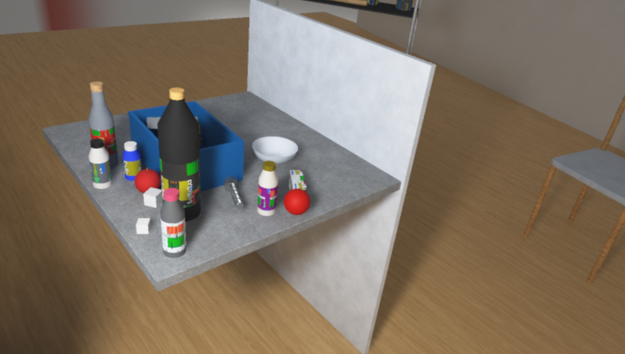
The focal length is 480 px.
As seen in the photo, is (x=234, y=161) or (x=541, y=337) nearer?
(x=234, y=161)

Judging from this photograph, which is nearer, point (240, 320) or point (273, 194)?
point (273, 194)

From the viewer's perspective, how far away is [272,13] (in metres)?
1.658

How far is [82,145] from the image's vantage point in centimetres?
138.8

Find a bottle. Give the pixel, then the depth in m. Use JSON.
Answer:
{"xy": [173, 224], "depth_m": 0.971}

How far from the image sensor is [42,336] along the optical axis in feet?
5.576

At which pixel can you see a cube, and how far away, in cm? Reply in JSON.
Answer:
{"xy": [143, 226], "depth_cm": 106.3}

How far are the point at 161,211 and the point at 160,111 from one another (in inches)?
20.30

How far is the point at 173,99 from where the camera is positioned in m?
1.000

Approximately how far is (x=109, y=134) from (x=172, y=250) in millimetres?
435

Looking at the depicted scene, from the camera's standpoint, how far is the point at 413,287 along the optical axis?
2114 millimetres

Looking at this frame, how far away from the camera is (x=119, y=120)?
1.555 meters

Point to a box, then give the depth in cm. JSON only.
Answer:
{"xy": [296, 180], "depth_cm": 126.2}

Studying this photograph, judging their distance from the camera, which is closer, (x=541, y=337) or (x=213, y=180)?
(x=213, y=180)

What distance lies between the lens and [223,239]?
1086 millimetres

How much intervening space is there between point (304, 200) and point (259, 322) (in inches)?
34.59

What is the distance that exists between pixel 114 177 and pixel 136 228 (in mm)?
244

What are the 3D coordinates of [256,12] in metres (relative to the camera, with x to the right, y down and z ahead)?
(-0.204, -0.596, 1.726)

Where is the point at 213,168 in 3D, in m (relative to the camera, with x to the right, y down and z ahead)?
(-0.256, -0.023, 1.235)

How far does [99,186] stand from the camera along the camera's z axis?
3.958ft
